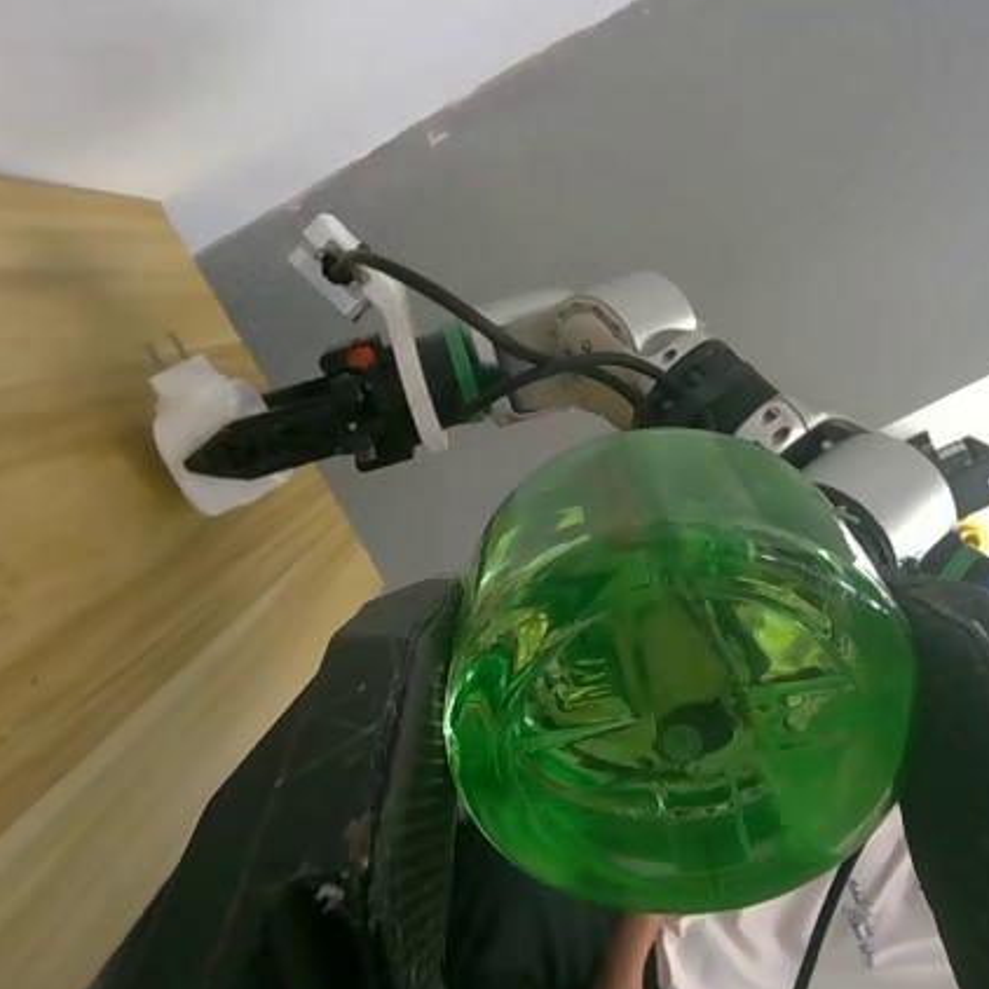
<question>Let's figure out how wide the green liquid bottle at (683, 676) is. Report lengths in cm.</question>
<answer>Just about 4.1 cm.</answer>
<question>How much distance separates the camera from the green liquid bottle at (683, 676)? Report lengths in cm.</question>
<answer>Its depth is about 8.3 cm.</answer>
